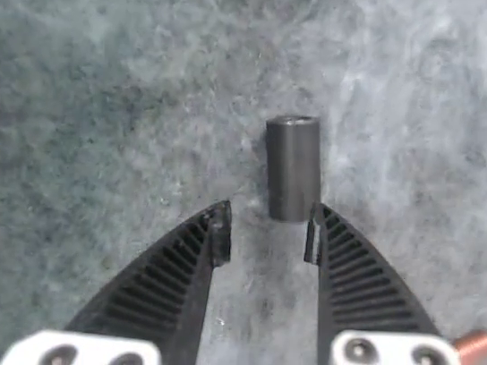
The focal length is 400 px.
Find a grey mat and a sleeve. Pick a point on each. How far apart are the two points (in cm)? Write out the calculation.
Grey mat: pixel (109, 70), depth ≈ 14.1 cm
Sleeve: pixel (294, 168), depth ≈ 14.2 cm
Difference across the image ≈ 7.3 cm
Depth difference = 14.2 - 14.1 = 0.1 cm
Straight-line distance = √(difference across the image² + depth difference²) = √(7.3² + 0.1²) = 7.3 cm
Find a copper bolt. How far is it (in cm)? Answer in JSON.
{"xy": [474, 346], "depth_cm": 17.3}
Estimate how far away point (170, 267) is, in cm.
10.0
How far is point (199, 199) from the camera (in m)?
0.151
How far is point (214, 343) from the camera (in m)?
0.162
